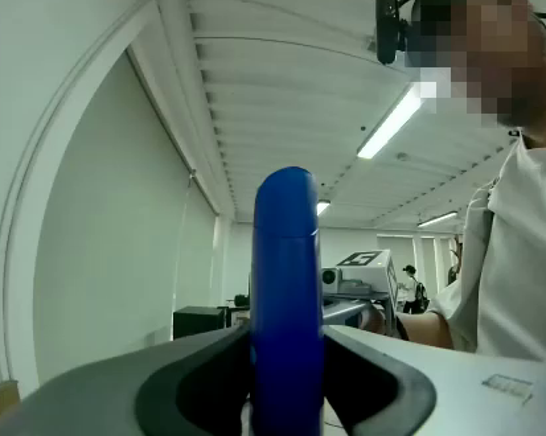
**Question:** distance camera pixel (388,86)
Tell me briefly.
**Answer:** The depth of pixel (388,86) is 1.38 m.

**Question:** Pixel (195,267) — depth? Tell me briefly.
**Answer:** The z-distance from the camera to pixel (195,267) is 2.68 m.

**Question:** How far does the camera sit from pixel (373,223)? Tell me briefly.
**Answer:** The distance between the lens and pixel (373,223) is 4.74 m.

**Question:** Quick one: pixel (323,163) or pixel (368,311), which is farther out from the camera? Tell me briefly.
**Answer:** Out of pixel (368,311) and pixel (323,163), the one further from the camera is pixel (323,163).

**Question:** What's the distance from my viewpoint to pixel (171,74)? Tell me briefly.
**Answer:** The range from the camera to pixel (171,74) is 1.19 m.

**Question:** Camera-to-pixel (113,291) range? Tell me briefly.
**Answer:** Pixel (113,291) is at a depth of 0.99 m.

